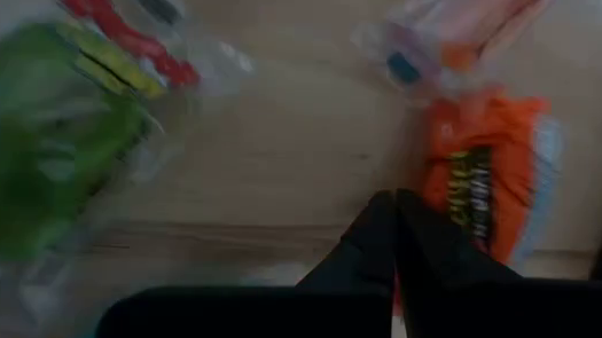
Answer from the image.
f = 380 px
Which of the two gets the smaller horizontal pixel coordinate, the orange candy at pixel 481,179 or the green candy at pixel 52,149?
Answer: the green candy
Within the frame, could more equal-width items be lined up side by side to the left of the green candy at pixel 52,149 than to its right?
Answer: no
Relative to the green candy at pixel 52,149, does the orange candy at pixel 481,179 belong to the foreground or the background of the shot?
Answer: the background
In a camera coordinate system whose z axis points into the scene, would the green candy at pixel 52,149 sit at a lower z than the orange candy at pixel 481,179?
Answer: yes
